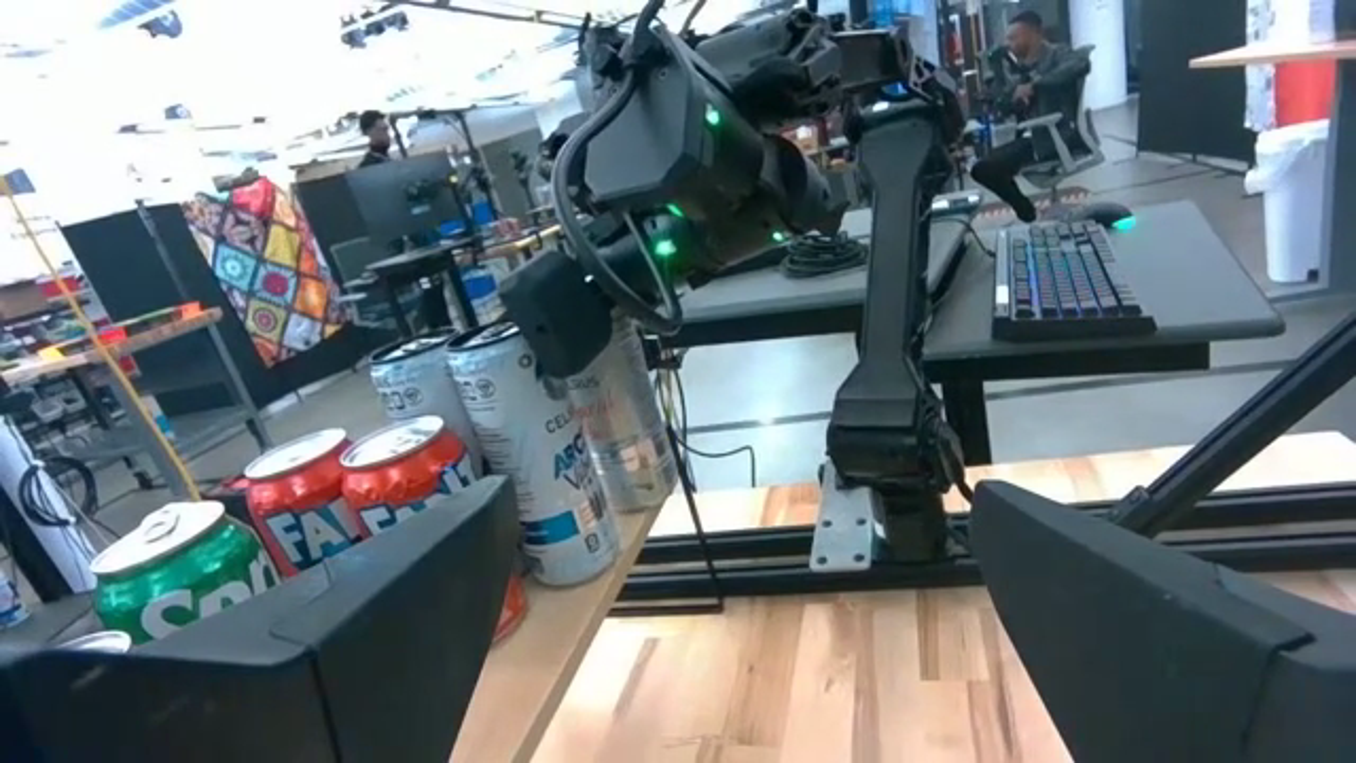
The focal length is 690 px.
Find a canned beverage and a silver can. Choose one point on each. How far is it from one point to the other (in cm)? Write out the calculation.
Canned beverage: pixel (530, 433), depth ≈ 37.5 cm
Silver can: pixel (412, 380), depth ≈ 38.2 cm
Difference across the image ≈ 7.4 cm
Depth difference = 38.2 − 37.5 = 0.7 cm
Distance = √(difference across the image² + depth difference²) = √(7.4² + 0.7²) = 7.4 cm
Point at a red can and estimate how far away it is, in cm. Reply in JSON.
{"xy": [407, 465], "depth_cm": 34.0}
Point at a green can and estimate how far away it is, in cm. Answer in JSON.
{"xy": [185, 564], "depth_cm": 29.6}
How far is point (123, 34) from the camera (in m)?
4.316
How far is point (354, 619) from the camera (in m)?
0.063
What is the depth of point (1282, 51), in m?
2.160
